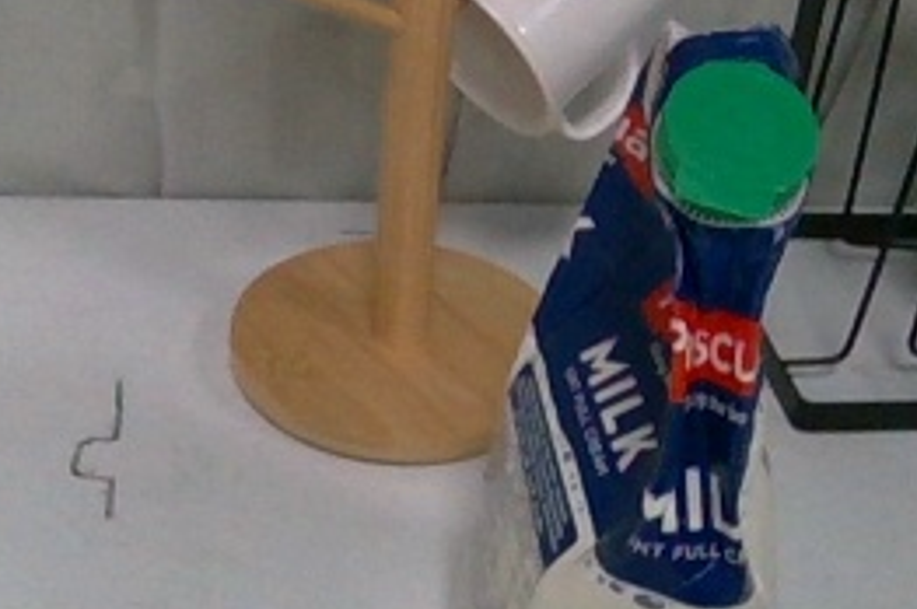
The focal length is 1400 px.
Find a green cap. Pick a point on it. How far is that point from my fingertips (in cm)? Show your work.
Where the fingertips would meet: pixel (402, 495), depth ≈ 10.2 cm
Green cap: pixel (736, 141), depth ≈ 26.8 cm
Ahead = object depth - fingertip depth = 26.8 - 10.2 = 16.6 cm
Right of the fingertips ≈ 7.9 cm
Down from the fingertips ≈ -3.3 cm
Distance = √(ahead² + right² + down²) = √(16.6² + 7.9² + (-3.3)²) = 18.7 cm
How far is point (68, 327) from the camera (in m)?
0.545
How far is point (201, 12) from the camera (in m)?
0.548
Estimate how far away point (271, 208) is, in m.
0.620
